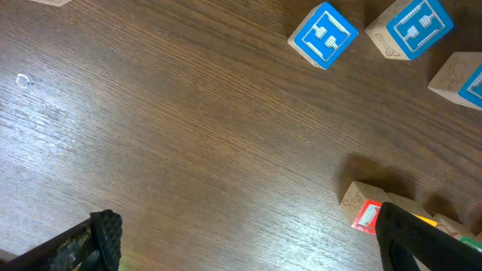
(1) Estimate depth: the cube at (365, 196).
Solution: 19.5 centimetres.
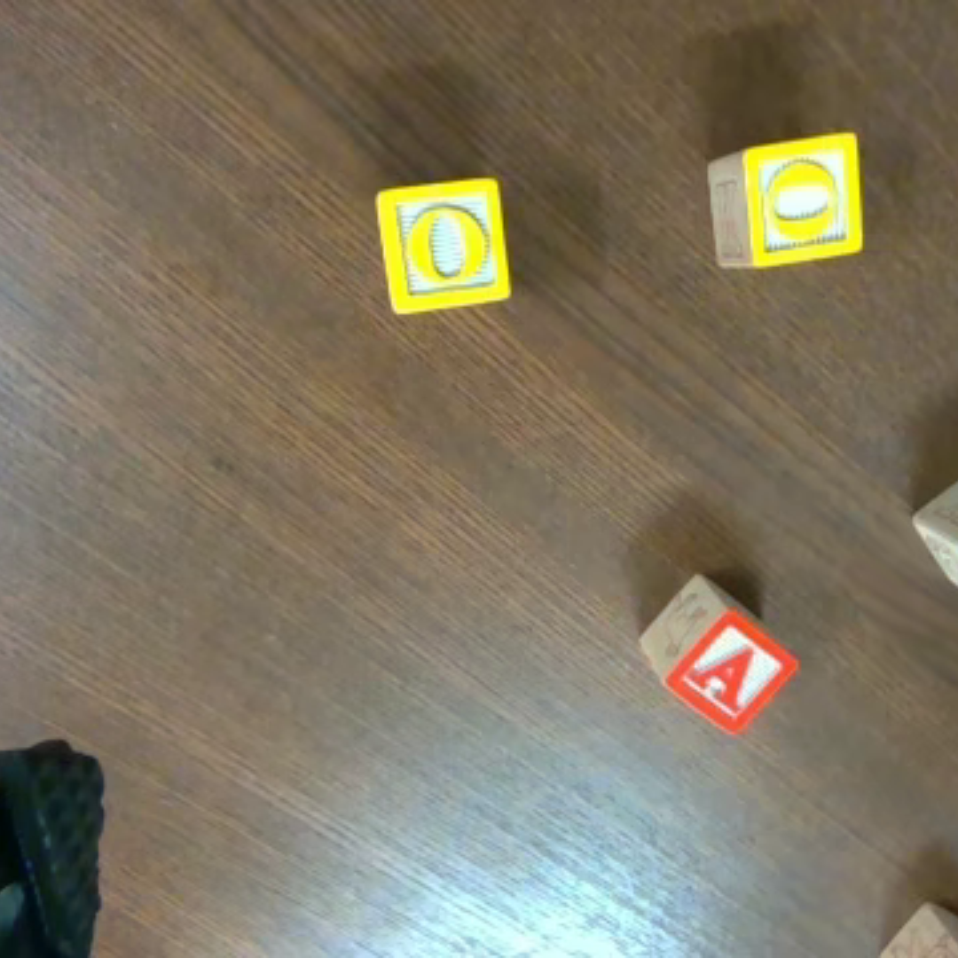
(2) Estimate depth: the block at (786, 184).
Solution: 22.0 centimetres.
